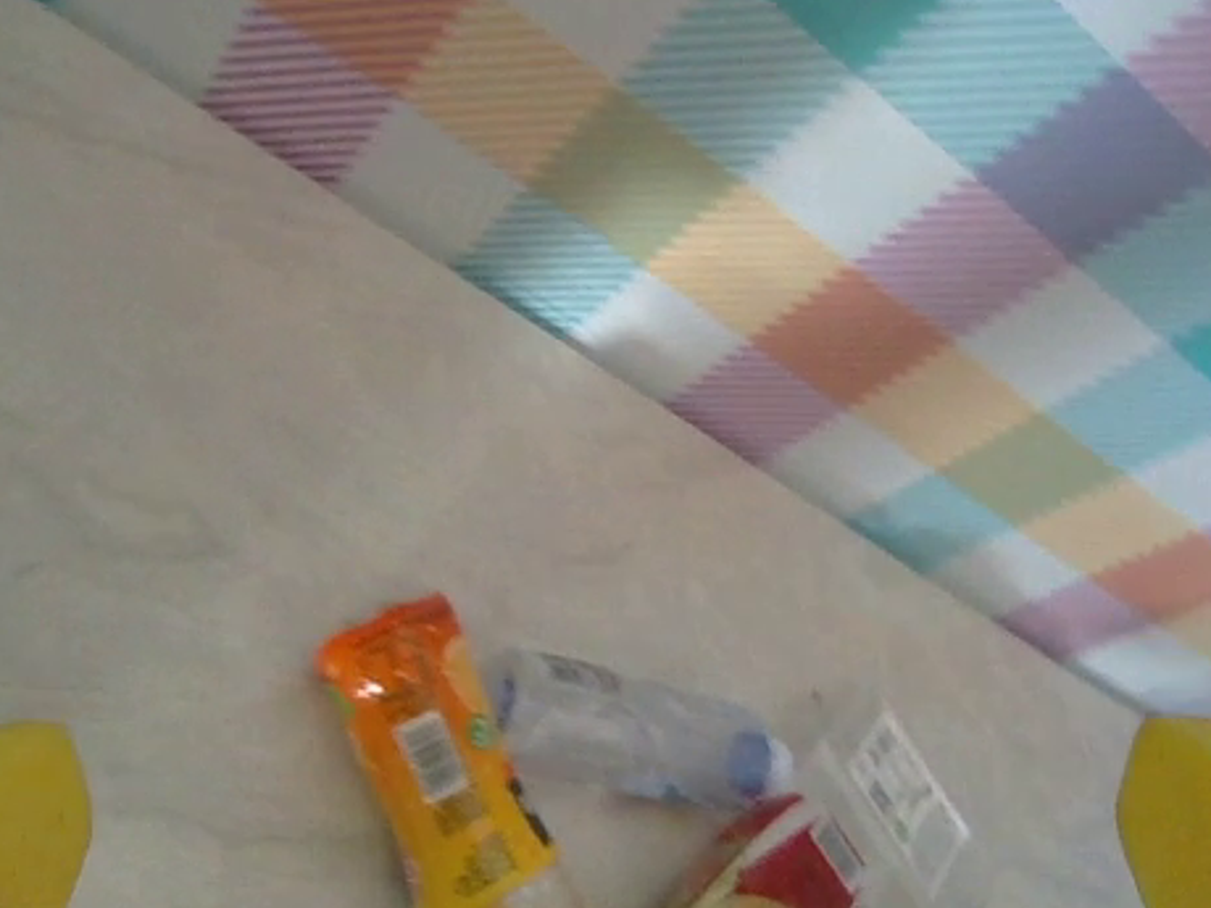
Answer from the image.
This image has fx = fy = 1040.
The span of the white label at (891, 775) along its longest direction is 84 mm.
